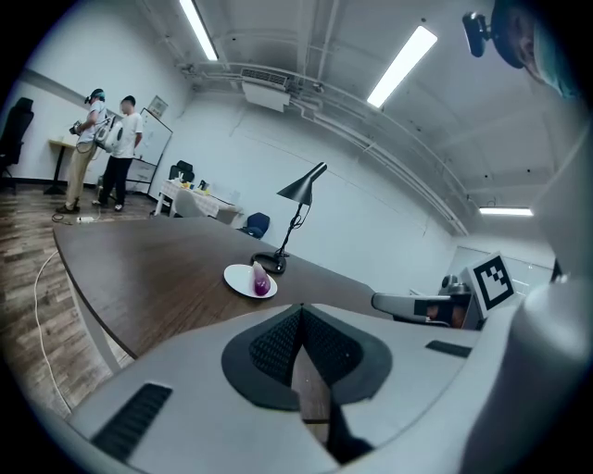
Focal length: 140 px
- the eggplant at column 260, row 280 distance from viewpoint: 322 mm
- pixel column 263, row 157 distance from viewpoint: 2522 mm
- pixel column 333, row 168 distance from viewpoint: 2603 mm
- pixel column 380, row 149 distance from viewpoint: 2136 mm
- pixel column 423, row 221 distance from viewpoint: 2850 mm
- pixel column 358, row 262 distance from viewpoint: 2801 mm
